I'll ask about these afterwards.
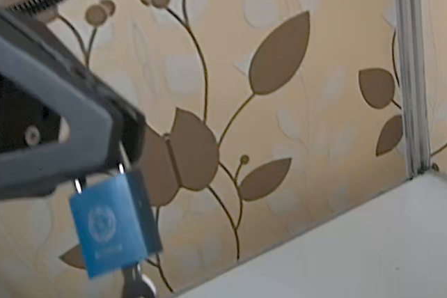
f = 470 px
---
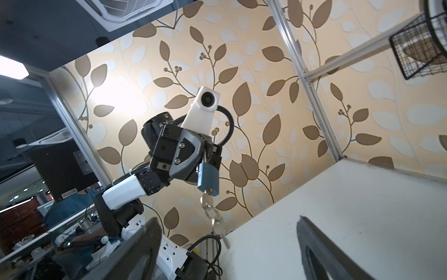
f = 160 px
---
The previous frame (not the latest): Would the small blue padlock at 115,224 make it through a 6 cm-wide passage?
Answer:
Yep.
